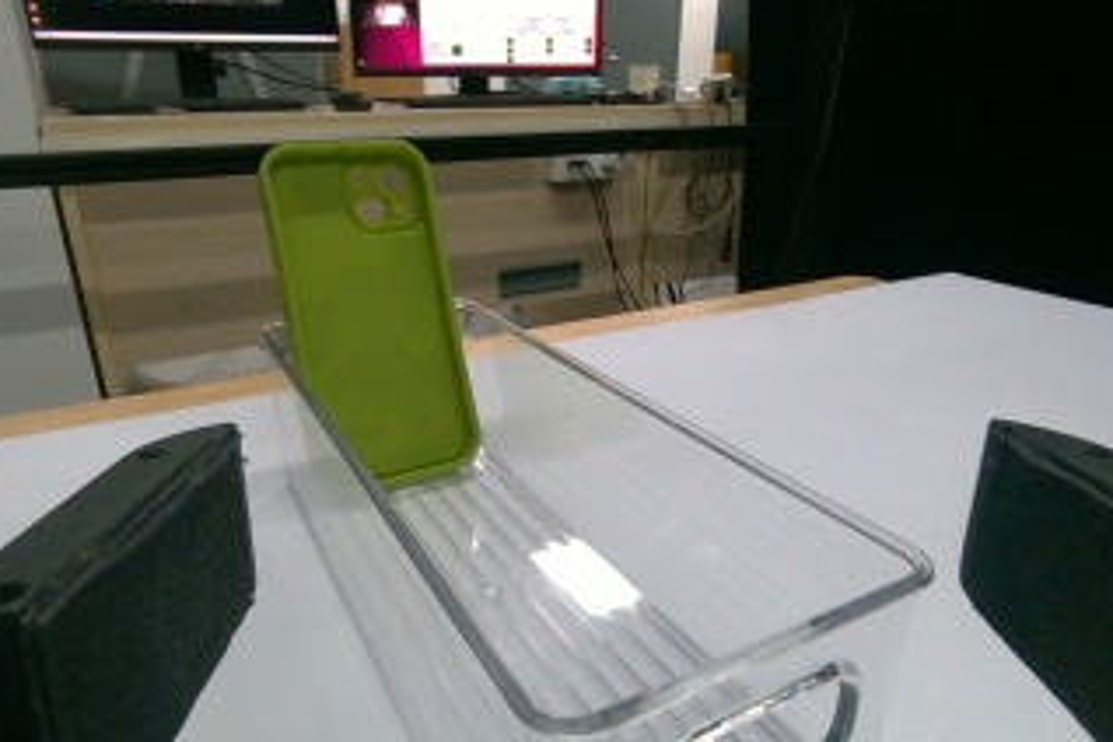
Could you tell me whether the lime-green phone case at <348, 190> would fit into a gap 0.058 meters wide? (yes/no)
no
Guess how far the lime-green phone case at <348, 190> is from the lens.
I'd estimate 0.341 meters.
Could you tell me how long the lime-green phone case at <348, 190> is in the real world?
Maybe 0.153 meters.
